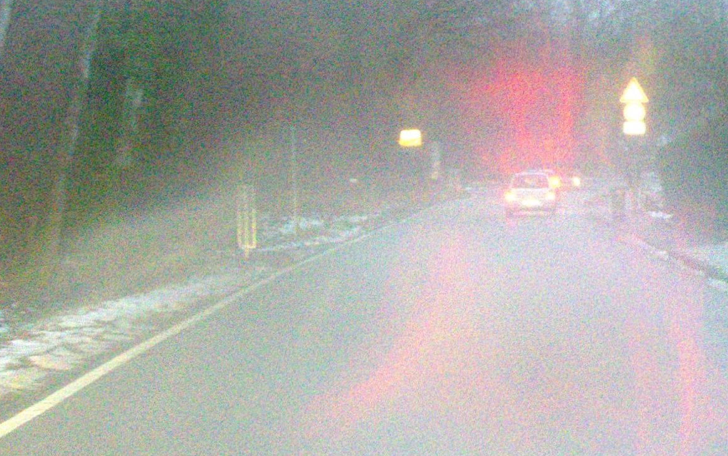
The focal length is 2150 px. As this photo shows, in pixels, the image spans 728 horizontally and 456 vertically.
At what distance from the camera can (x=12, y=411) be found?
14.0 metres

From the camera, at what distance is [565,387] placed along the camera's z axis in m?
15.4

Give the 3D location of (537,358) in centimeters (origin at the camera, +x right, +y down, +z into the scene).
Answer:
(140, 106, 1749)

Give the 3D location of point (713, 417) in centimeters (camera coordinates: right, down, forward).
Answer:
(218, 117, 1340)

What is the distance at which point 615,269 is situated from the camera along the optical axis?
6559 cm

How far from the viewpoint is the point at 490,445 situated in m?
12.0

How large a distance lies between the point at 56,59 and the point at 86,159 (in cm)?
295

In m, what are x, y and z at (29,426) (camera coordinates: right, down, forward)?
(-1.98, 1.17, 12.75)

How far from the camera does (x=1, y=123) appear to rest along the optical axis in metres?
29.5

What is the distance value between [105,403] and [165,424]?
1.22 meters

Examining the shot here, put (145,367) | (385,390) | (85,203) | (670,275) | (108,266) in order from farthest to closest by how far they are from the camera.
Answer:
(670,275) > (85,203) > (108,266) > (145,367) > (385,390)

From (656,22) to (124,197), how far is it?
32613 mm

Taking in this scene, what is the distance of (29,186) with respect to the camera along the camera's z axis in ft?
93.6

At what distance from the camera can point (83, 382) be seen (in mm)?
15721

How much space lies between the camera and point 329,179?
67189 millimetres

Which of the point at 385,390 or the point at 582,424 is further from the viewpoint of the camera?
the point at 385,390

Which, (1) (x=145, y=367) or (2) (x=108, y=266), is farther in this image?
(2) (x=108, y=266)

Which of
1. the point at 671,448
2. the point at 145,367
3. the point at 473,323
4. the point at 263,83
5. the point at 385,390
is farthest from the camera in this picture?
the point at 263,83

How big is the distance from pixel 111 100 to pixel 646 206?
30.9 metres

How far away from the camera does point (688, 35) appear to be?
6508 centimetres

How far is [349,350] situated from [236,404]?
3260mm

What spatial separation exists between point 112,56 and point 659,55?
31.0 meters

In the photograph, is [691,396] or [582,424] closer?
[582,424]
